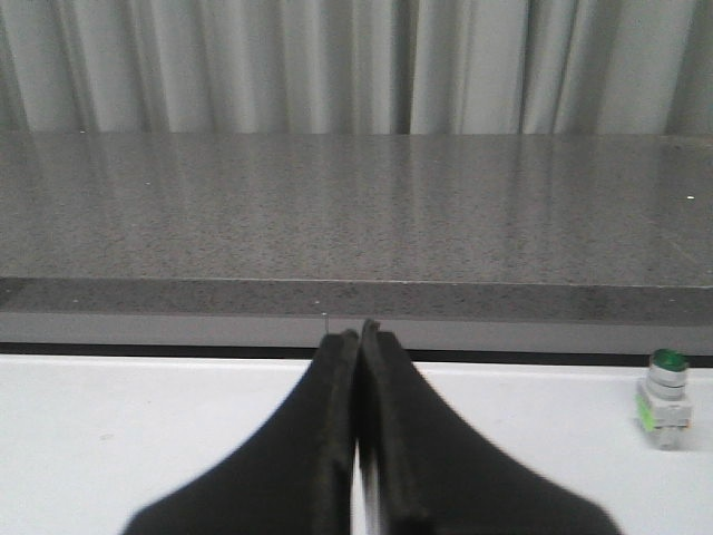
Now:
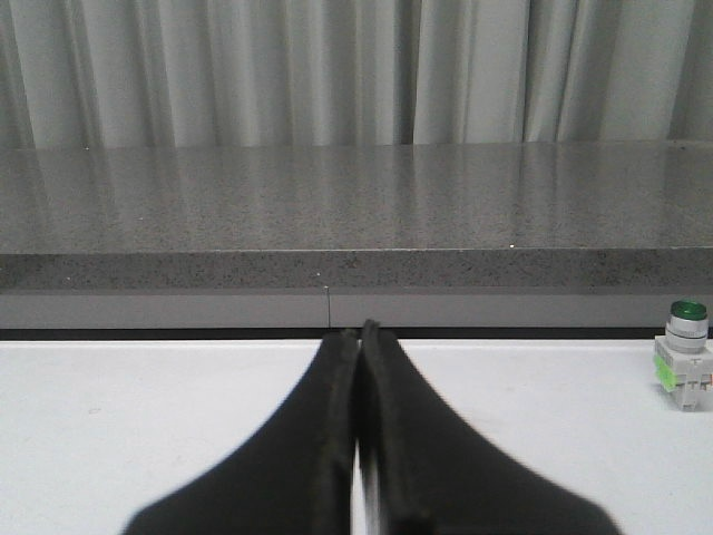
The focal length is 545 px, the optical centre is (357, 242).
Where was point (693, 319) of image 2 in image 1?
[674, 370]
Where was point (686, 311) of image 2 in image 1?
[667, 362]
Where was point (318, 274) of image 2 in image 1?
[316, 302]
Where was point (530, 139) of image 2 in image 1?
[528, 131]
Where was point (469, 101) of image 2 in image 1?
[468, 91]
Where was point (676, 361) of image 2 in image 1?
[656, 407]
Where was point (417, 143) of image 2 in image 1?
[414, 133]
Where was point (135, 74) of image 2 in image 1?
[128, 56]
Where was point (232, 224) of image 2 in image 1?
[232, 243]
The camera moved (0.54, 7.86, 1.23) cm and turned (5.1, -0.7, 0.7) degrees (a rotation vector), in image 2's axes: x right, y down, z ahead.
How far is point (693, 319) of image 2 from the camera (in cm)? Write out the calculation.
Match in image 1: (674, 370)
Lens distortion: small
Without the rotation = (674, 370) rotated by (-5.1, 0.7, -0.7) degrees = (693, 419)
Parallax in y = 419 - 319 = 100 px
Pixels from centre = 419 - 242 = 177 px
Depth = (focal length · move down - pixels from centre · move ahead) / parallax = (545 · 7.86 - 177 · 1.23) / 100 = (4283.7 - 217.71) / 100 = 4065.99 / 100 = 40.7 cm
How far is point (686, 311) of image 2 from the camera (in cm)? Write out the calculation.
Match in image 1: (667, 362)
Lens distortion: small
Without the rotation = (667, 362) rotated by (-5.1, 0.7, -0.7) degrees = (685, 411)
Parallax in y = 411 - 311 = 100 px
Pixels from centre = 411 - 242 = 169 px
Depth = (focal length · move down - pixels from centre · move ahead) / parallax = (545 · 7.86 - 169 · 1.23) / 100 = (4283.7 - 207.87) / 100 = 4075.83 / 100 = 40.8 cm
